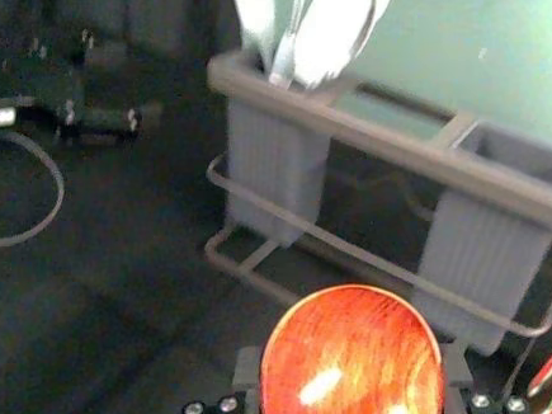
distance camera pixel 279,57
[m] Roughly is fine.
0.31m

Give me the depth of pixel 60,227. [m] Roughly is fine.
0.43m

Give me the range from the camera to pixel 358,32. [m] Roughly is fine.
0.26m

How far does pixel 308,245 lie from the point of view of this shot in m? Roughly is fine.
0.43m

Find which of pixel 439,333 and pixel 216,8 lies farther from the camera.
Pixel 216,8

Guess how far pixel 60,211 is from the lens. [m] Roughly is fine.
0.44m

